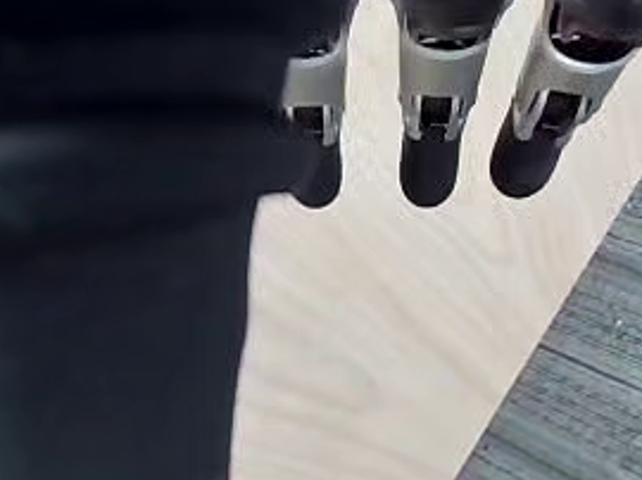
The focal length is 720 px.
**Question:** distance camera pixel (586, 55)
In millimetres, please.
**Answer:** 140 mm

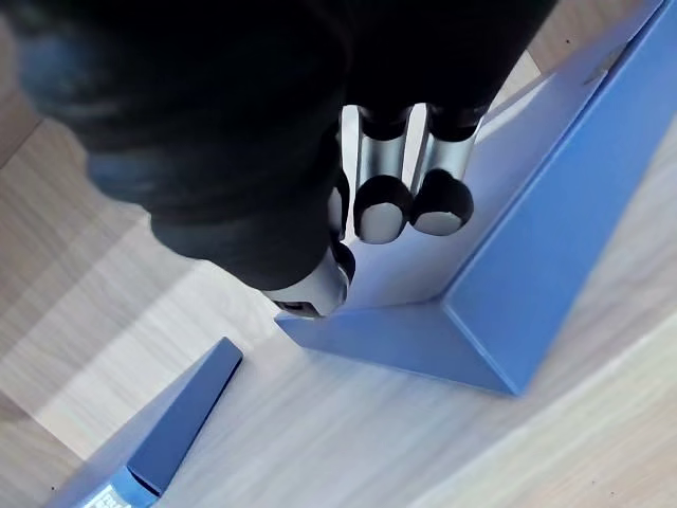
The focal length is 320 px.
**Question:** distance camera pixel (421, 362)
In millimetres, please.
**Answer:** 139 mm

